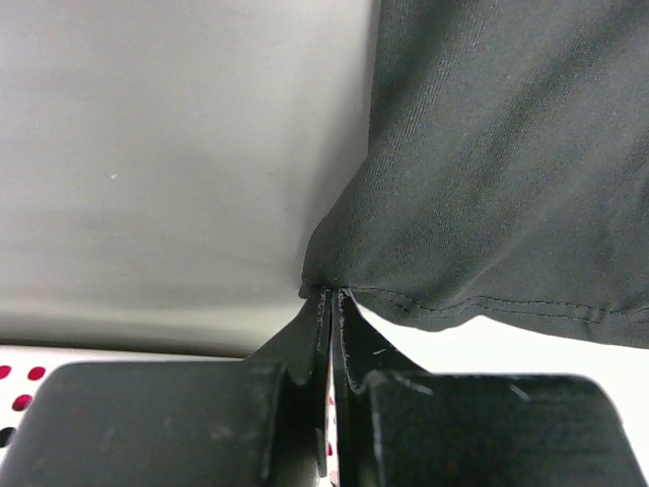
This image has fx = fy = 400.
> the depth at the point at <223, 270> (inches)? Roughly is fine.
around 5 in
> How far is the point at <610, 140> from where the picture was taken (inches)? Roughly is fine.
around 4 in
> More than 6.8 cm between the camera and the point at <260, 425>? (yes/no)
no
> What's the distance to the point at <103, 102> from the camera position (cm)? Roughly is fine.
around 9 cm
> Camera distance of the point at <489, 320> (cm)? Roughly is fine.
around 17 cm
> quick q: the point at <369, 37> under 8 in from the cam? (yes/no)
yes
